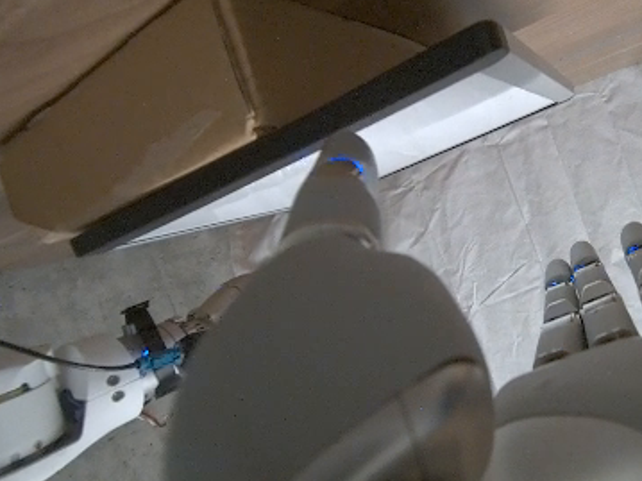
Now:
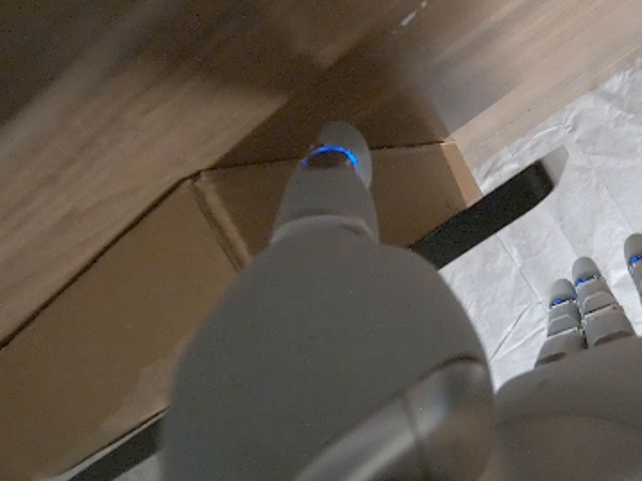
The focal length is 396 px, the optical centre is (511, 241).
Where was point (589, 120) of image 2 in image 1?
[626, 94]
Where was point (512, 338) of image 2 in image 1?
[506, 288]
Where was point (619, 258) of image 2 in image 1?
[624, 238]
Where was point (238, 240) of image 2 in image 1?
[240, 46]
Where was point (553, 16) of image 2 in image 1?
out of view
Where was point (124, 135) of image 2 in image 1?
out of view
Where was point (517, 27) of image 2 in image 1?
out of view
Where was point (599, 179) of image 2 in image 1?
[623, 156]
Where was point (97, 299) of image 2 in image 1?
[123, 78]
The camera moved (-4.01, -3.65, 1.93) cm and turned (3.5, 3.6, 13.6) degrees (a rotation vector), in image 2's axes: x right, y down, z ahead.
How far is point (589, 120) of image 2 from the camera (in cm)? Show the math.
In image 1: (626, 94)
Lens distortion: small, but non-square pixels can throw off triangulation
Estimated depth: about 76.6 cm
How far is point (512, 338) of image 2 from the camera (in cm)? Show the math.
In image 1: (506, 288)
Lens distortion: small, but non-square pixels can throw off triangulation
Estimated depth: about 85.6 cm
